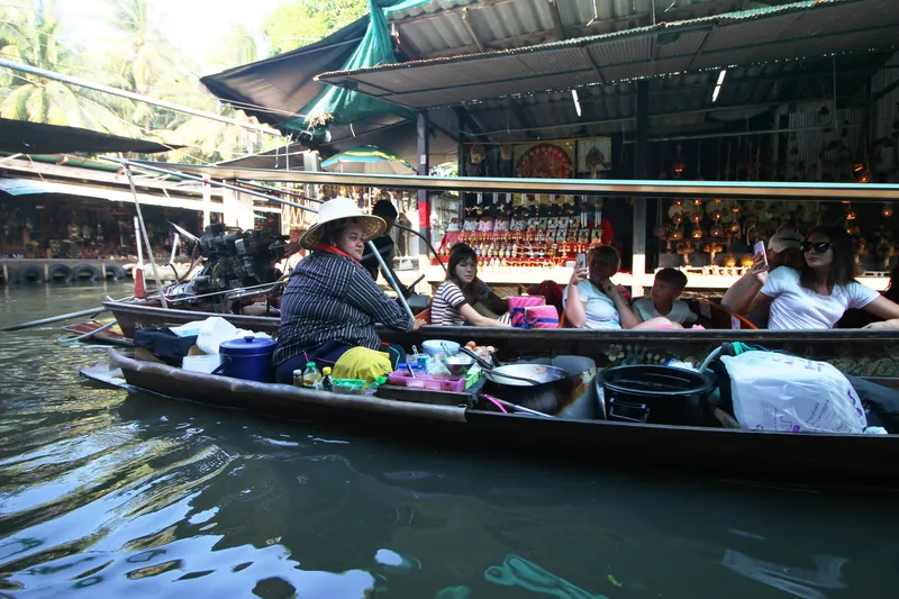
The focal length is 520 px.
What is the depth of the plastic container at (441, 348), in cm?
347.2
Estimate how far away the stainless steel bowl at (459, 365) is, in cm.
307.6
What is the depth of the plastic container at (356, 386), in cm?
304.8
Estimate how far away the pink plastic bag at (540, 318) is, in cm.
396.7
